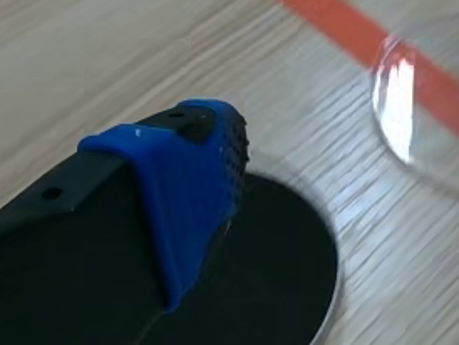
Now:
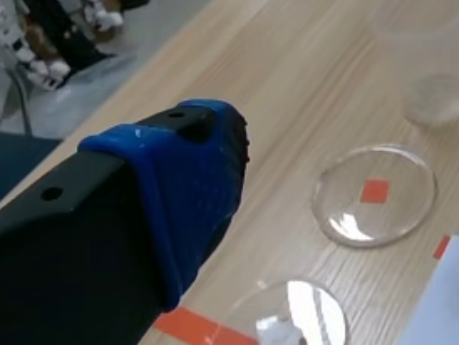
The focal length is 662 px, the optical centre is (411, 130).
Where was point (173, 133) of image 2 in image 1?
on the gripper
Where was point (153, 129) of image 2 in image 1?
on the gripper
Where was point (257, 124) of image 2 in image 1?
out of view
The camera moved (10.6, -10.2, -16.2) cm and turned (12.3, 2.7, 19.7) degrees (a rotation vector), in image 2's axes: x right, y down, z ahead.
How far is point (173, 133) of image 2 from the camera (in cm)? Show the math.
In image 1: it moves with the camera, so can't triangulate
Estimated depth ~ 10.0 cm
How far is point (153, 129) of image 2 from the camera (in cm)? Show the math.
In image 1: it moves with the camera, so can't triangulate
Estimated depth ~ 9.8 cm
